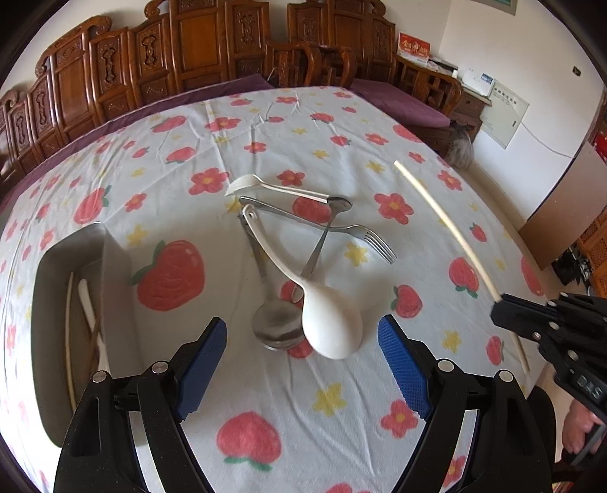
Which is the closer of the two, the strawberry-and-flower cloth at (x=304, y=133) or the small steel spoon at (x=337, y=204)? small steel spoon
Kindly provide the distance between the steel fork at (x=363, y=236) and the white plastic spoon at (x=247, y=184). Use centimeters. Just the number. 14
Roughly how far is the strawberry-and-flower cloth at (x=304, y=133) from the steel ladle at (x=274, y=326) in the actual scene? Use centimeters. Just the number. 33
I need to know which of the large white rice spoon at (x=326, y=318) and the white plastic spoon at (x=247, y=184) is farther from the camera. white plastic spoon
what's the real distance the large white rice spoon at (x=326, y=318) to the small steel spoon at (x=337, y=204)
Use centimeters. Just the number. 14
